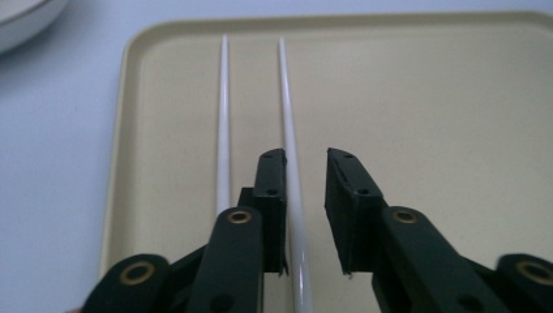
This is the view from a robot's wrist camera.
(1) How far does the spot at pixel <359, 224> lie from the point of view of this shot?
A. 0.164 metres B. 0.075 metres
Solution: B. 0.075 metres
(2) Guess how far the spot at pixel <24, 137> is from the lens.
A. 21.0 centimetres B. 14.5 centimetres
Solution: B. 14.5 centimetres
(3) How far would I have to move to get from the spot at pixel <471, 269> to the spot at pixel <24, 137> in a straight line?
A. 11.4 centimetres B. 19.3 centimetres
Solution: B. 19.3 centimetres
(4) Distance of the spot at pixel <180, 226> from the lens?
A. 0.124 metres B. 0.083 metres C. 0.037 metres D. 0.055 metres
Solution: A. 0.124 metres
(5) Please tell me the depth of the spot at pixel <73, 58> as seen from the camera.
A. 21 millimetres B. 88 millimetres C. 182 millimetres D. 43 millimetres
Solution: C. 182 millimetres
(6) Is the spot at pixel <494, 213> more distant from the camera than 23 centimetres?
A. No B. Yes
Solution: A. No
